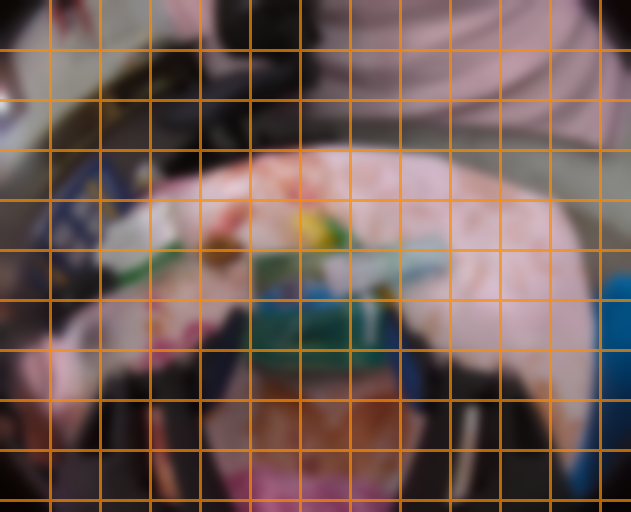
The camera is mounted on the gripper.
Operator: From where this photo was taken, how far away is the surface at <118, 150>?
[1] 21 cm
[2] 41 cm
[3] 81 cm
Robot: 3
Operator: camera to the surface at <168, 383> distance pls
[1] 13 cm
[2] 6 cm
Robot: 2
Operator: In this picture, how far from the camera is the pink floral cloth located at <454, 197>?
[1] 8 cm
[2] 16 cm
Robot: 2
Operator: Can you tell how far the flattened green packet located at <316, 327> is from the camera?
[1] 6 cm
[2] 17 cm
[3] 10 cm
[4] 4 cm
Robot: 3
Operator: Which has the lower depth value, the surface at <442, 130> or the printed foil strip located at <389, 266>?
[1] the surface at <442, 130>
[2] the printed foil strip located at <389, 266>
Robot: 2
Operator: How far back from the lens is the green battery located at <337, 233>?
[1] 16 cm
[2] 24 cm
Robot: 1
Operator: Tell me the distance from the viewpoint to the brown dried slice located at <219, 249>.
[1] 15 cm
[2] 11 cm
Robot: 1
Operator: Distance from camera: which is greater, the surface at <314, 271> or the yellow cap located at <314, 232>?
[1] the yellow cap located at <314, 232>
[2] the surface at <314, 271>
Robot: 1
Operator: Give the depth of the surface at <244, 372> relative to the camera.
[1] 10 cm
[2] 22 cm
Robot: 1
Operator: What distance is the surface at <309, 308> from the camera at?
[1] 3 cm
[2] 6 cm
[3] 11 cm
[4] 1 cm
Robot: 3
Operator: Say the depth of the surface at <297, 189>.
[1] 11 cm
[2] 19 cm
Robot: 2
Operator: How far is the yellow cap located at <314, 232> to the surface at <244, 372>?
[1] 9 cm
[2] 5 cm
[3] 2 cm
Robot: 1
